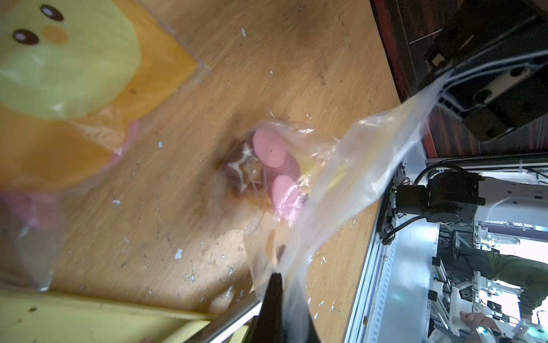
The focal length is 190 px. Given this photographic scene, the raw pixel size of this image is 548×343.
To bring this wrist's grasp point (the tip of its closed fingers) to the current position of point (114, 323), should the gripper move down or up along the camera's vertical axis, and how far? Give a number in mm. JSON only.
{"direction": "down", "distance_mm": 42}

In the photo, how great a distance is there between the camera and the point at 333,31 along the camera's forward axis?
12.33 inches

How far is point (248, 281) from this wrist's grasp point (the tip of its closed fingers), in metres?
0.122

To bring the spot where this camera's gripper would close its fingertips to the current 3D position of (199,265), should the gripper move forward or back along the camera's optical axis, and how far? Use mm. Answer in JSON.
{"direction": "forward", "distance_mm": 71}

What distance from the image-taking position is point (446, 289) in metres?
0.867

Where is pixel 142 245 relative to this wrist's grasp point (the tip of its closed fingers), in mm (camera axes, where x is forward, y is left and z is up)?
(44, 101, 1)

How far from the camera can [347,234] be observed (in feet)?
1.100

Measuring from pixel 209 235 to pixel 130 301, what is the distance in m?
0.064

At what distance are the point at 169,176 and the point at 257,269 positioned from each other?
0.369 feet

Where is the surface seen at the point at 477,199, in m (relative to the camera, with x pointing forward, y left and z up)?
(0.335, -0.345, -0.043)

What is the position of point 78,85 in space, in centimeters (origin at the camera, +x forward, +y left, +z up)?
(9.8, 10.3, 4.2)

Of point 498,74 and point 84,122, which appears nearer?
point 84,122

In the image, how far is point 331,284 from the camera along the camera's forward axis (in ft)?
0.990

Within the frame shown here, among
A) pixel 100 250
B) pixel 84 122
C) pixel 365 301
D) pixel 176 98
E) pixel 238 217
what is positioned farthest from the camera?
pixel 365 301

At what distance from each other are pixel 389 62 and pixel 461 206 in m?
0.379

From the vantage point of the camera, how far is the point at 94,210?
12.2 centimetres

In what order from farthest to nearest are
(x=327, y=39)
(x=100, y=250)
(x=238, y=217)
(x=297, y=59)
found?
1. (x=327, y=39)
2. (x=297, y=59)
3. (x=238, y=217)
4. (x=100, y=250)

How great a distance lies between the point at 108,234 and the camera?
12.7 cm

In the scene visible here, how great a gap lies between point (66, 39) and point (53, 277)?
4.84 inches

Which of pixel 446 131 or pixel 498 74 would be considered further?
pixel 446 131

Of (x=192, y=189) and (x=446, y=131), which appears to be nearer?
(x=192, y=189)

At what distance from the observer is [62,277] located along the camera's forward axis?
11.3 cm

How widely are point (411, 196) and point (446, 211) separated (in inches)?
2.75

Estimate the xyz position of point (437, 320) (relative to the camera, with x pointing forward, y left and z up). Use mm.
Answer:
(890, -731, -638)

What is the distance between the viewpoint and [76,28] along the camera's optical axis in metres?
0.102

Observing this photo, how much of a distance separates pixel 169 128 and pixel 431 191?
46.7 centimetres

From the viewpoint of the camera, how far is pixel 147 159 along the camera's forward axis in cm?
14.2
